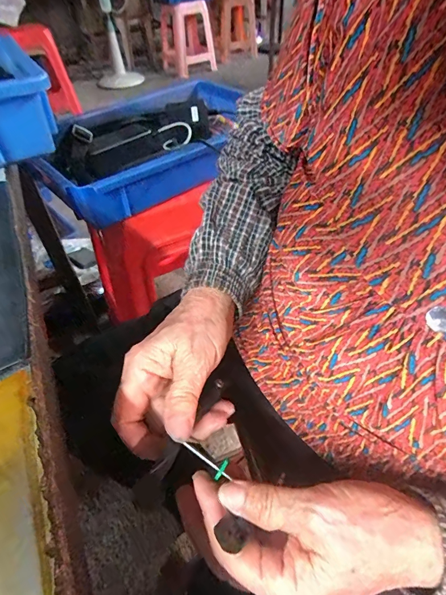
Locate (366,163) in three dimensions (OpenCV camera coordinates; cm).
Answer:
(7.3, -6.8, 18.0)

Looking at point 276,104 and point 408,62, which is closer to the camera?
point 408,62

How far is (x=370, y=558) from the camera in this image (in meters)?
0.17

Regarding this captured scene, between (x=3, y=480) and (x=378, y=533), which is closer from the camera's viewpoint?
(x=3, y=480)

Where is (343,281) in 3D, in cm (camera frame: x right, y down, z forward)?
(6.9, -0.9, 20.2)

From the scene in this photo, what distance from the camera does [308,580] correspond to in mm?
172

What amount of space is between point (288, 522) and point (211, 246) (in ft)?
0.64

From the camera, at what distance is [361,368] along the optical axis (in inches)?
8.45

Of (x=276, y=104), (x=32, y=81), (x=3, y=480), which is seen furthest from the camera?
(x=32, y=81)

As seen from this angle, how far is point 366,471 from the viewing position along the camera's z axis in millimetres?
255

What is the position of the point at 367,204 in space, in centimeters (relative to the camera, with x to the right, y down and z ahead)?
(7.5, -4.8, 18.3)

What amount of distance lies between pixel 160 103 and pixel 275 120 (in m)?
0.56

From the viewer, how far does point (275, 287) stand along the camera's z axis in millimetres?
288

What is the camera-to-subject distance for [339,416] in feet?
0.82

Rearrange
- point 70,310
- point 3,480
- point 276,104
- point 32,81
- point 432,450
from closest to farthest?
point 3,480 < point 432,450 < point 276,104 < point 32,81 < point 70,310

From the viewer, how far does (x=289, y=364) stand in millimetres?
277

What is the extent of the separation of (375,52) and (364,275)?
0.347ft

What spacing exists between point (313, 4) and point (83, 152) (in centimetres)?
45.7

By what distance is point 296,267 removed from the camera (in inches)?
9.16

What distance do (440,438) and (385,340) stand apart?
0.221 ft

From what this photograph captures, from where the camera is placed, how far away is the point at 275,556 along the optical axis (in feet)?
0.60

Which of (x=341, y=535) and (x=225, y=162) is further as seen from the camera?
(x=225, y=162)

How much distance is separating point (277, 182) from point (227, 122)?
1.755ft
